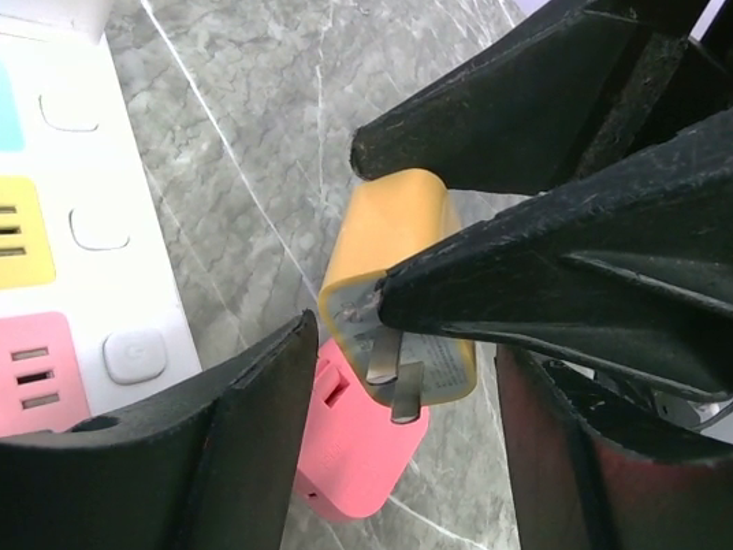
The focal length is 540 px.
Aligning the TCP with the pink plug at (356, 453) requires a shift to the left.
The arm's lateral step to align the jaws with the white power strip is 3.7 inches to the left.
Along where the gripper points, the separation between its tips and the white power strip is 0.7 inches.
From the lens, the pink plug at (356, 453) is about 8.0 inches away.
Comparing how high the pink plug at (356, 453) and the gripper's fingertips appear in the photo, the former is lower.
